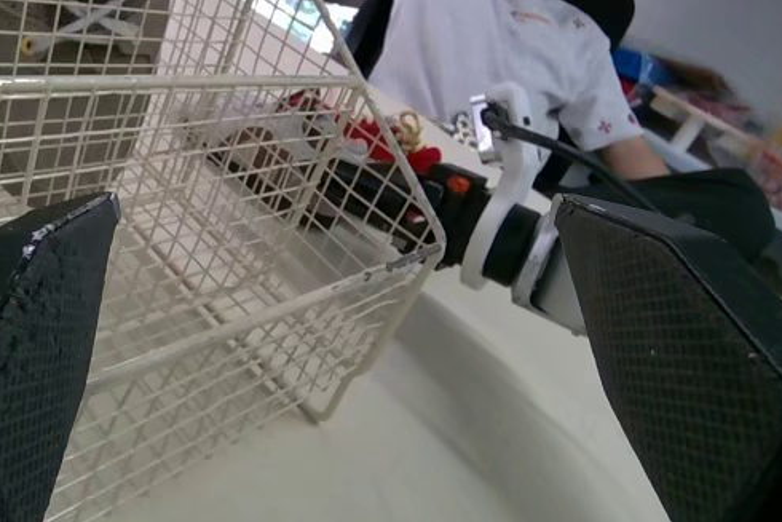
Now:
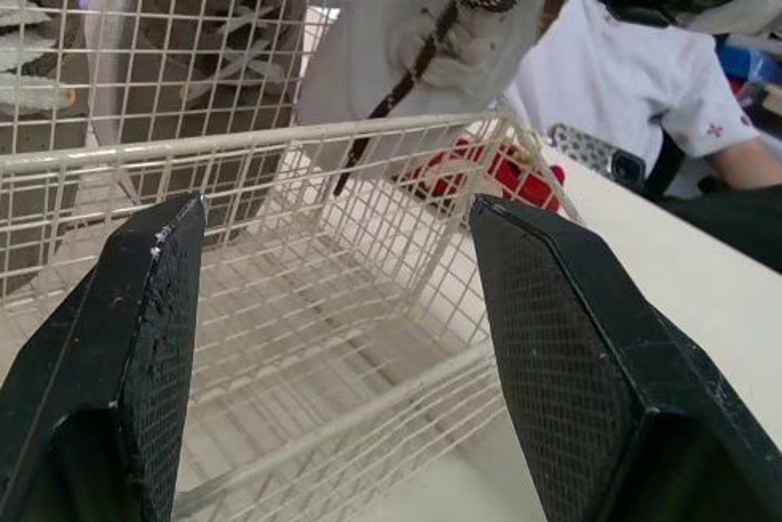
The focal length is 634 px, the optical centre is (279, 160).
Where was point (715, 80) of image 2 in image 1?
[608, 79]
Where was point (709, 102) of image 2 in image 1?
[601, 100]
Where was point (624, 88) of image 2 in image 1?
[526, 81]
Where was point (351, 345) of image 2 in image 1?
[208, 312]
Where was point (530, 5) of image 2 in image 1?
moved
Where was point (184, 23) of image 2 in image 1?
out of view
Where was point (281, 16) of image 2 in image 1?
out of view
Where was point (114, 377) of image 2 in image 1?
on the gripper
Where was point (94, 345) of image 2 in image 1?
on the gripper
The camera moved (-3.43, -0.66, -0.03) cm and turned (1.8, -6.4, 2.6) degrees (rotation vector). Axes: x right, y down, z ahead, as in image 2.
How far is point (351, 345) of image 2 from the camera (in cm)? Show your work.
Match in image 1: (208, 312)
Lens distortion: small
Corrected for the turn = (208, 312) rotated by (-1.8, 6.4, -2.6) degrees = (286, 334)
Shift in x = 286 − 351 = -65 px
Pixels from centre = 286 − 279 = 7 px
Depth = (focal length × move right − pixels from centre × move ahead) / shift = (634 × (-3.43) − 7 × (-0.03)) / (-65) = (-2174.62 − (-0.21)) / (-65) = -2174.41 / (-65) = 33.5 cm
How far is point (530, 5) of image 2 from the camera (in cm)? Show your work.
Match in image 1: it moved, so can't triangulate
Depth ≈ 21.2 cm
